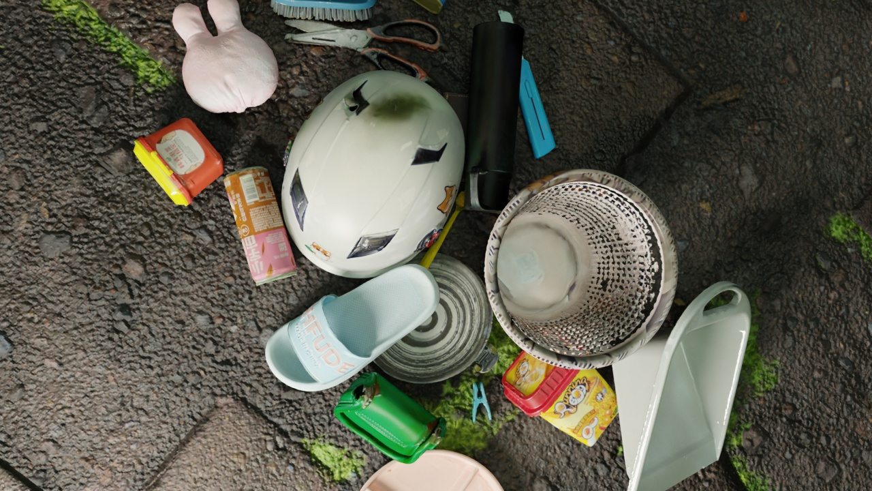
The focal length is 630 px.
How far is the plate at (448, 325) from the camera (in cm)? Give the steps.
Opposite edges: (468, 267), (402, 381)
Physical size across the view ≈ 17.6 cm
Apparent size = √((468 − 402)² + (381 − 267)²) = 132 px
Depth = focal length × physical size / apparent size = 630 × 17.6 / 132 = 84.0 cm
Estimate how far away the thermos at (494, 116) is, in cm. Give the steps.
Opposite edges: (499, 21), (485, 212)
Physical size across the view ≈ 25.0 cm
Apparent size = √((499 − 485)² + (212 − 21)²) = 192 px
Depth = focal length × physical size / apparent size = 630 × 25.0 / 192 = 82.0 cm
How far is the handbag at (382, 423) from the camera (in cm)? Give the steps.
Opposite edges: (347, 387), (434, 448)
Physical size across the view ≈ 13.5 cm
Apparent size = √((434 − 347)² + (448 − 387)²) = 106 px
Depth = focal length × physical size / apparent size = 630 × 13.5 / 106 = 80.2 cm
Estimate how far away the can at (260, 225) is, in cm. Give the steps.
Opposite edges: (242, 169), (276, 280)
Physical size across the view ≈ 15.1 cm
Apparent size = √((276 − 242)² + (280 − 169)²) = 116 px
Depth = focal length × physical size / apparent size = 630 × 15.1 / 116 = 82.0 cm
